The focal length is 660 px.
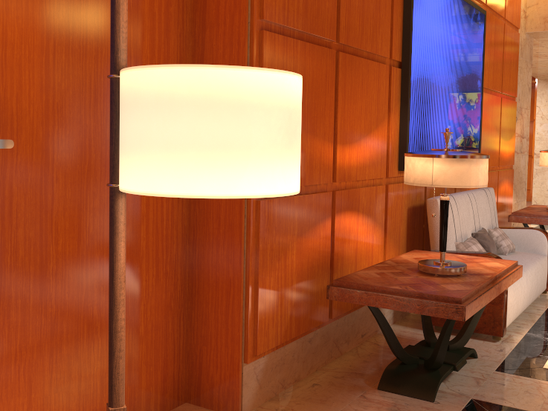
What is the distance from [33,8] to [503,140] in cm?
594

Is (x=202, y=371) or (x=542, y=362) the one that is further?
(x=542, y=362)

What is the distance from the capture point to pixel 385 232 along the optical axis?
14.8ft

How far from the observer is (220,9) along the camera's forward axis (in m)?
3.07

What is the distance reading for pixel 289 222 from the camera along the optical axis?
3.37 metres

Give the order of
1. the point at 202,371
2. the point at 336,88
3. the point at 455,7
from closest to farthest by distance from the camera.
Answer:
the point at 202,371 → the point at 336,88 → the point at 455,7

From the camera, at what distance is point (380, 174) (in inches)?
171

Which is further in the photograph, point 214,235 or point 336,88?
point 336,88

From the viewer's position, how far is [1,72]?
232 centimetres

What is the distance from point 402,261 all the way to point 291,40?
1.55m

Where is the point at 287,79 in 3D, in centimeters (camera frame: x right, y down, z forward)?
(2, -19, 100)

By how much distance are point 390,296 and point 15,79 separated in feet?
6.47

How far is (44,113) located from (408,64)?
9.14ft

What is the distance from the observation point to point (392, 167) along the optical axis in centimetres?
453

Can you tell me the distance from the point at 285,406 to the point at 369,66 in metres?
2.09

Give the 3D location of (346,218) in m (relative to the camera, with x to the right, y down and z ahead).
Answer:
(0.44, 0.08, 3.96)

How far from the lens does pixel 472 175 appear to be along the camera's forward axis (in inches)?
135

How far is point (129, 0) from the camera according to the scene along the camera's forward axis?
281 centimetres

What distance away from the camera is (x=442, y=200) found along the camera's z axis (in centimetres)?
364

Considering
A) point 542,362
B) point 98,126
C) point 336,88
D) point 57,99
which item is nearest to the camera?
point 57,99

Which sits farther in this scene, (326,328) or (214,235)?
(326,328)

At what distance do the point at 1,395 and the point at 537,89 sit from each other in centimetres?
1356

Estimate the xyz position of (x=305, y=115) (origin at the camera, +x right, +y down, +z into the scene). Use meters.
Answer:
(0.17, -0.47, 3.44)
